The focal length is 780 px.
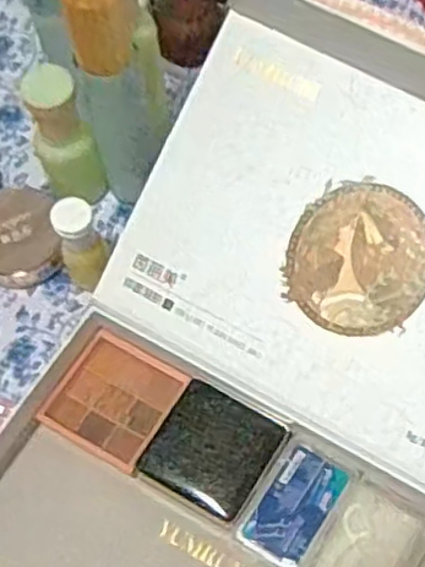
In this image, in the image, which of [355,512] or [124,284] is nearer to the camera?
[355,512]

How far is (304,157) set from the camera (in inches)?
19.14

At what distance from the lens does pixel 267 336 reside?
48.1cm

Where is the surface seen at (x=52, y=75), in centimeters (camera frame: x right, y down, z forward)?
(-9.7, -12.4, 51.7)

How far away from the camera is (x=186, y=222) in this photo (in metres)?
0.502

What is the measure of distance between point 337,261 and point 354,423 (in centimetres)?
9.8

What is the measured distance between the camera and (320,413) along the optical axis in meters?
0.466

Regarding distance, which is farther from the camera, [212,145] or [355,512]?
[212,145]

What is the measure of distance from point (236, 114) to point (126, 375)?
6.91 inches

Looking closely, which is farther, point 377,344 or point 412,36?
point 412,36

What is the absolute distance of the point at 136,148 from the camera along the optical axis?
1.798 ft

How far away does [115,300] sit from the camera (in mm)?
508

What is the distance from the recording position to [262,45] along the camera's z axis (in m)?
0.500

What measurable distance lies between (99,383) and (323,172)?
193 mm

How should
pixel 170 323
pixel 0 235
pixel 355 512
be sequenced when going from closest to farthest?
pixel 355 512 → pixel 170 323 → pixel 0 235

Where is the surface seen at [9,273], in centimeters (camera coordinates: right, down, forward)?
(-14.1, -0.5, 56.9)

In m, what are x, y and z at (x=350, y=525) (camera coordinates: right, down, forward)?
(0.083, 0.145, 0.449)

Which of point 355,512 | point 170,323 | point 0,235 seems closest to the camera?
point 355,512

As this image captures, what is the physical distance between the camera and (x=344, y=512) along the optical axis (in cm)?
45.4

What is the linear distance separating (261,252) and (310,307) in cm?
4.6

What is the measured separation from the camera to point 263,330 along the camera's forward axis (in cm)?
48.2

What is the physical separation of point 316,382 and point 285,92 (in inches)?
6.91

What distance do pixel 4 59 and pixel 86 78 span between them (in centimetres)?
18.7
